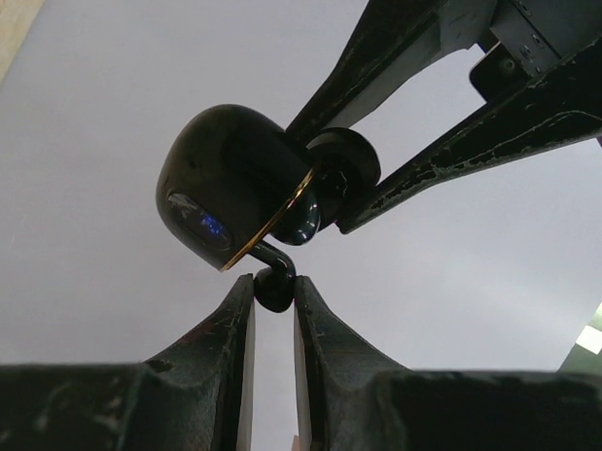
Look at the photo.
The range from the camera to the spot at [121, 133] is 511 mm.
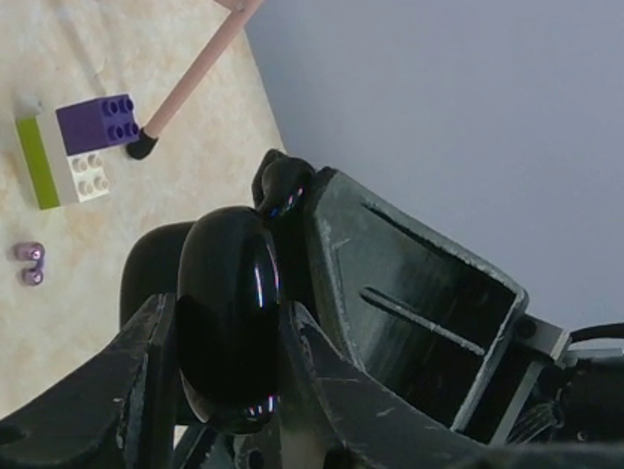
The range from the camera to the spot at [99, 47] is 519 mm.
